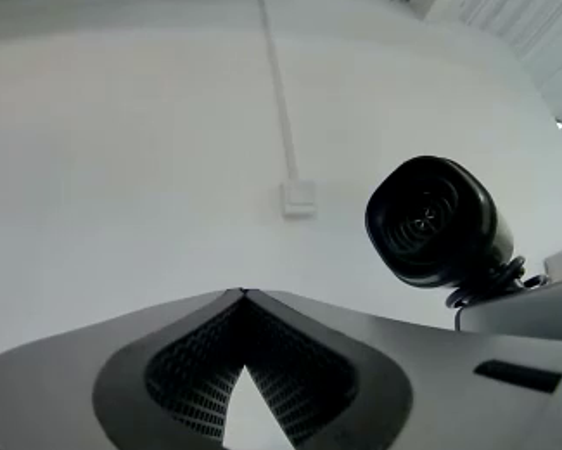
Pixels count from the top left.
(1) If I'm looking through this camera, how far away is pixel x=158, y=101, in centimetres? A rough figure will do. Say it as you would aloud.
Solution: Sixty-six centimetres.
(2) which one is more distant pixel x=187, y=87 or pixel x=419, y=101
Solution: Pixel x=419, y=101.
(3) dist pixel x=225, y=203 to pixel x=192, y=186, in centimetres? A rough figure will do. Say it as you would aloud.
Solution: Ten centimetres.
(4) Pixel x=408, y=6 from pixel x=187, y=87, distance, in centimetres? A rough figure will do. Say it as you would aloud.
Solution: One hundred forty-nine centimetres.
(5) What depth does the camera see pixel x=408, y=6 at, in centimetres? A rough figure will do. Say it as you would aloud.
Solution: One hundred eighteen centimetres.
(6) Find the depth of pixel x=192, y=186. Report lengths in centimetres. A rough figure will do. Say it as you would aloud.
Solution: Sixty-three centimetres.
